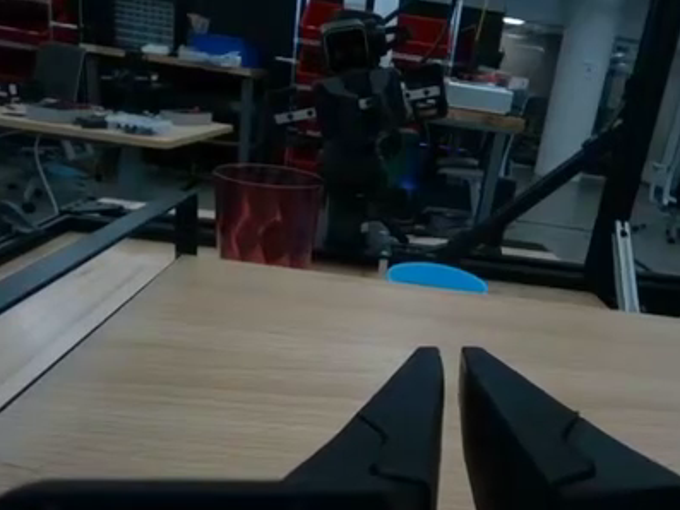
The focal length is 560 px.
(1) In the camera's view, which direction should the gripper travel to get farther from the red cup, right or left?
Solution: right
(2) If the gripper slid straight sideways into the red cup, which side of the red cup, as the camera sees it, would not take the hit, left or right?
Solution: left
